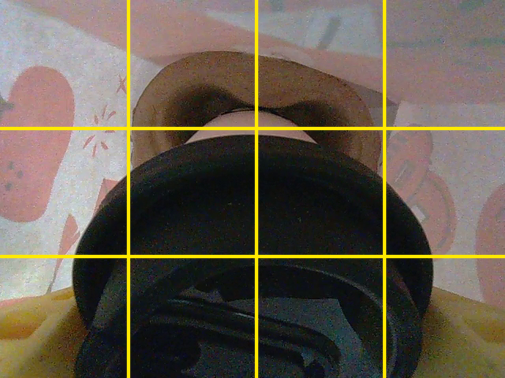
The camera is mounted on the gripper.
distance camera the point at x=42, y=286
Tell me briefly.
The camera is 21.2 centimetres from the point at x=42, y=286.
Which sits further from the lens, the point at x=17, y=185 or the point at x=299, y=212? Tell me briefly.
The more distant is the point at x=17, y=185.
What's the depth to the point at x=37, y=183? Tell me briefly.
It's about 19.0 centimetres away.
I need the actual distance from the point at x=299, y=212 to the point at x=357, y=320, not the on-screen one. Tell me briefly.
Roughly 3.0 centimetres in a straight line.
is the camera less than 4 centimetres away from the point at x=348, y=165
No
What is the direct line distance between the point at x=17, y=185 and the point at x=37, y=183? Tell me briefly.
About 1.3 centimetres apart.
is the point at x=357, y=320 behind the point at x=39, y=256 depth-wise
No
